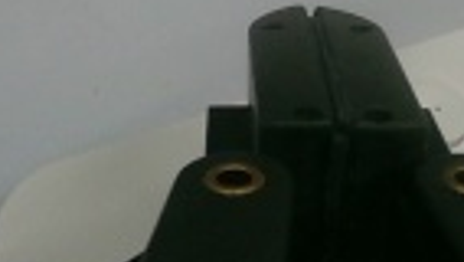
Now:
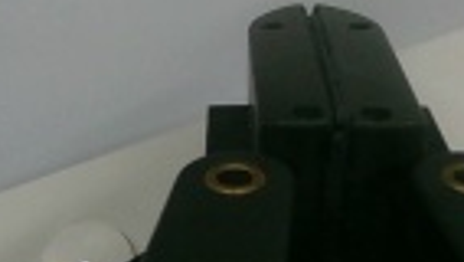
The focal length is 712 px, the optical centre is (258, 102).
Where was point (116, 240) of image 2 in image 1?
hidden
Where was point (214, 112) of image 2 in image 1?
on the gripper
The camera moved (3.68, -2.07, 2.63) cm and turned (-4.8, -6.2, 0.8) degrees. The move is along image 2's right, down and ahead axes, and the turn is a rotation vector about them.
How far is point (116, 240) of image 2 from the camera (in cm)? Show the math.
In image 1: hidden, so can't triangulate
Depth by eye ≈ 10.5 cm
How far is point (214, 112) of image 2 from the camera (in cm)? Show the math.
In image 1: it moves with the camera, so can't triangulate
Depth by eye ≈ 9.4 cm
